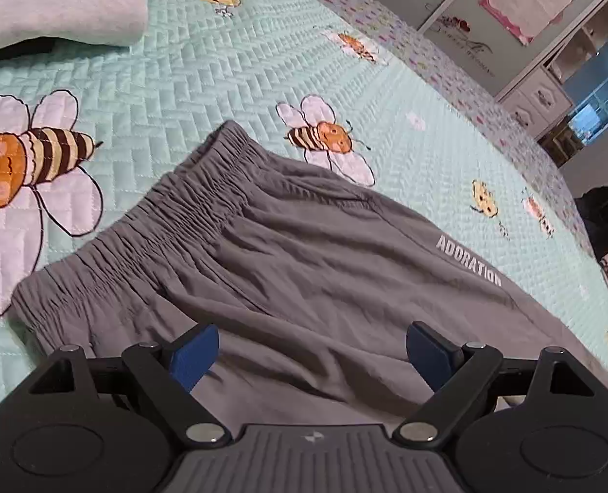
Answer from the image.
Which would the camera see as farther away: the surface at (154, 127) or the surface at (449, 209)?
The surface at (449, 209).
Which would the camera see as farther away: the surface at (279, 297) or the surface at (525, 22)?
The surface at (525, 22).
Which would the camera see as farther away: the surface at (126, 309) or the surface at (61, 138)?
The surface at (61, 138).
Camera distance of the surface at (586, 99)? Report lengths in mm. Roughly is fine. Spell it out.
Three thousand one hundred eighty-six millimetres.
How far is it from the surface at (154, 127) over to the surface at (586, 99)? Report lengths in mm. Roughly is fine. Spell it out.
Four thousand nine hundred twenty-nine millimetres.
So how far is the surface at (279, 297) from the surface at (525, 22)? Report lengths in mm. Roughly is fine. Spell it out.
Two thousand four hundred sixty-one millimetres.
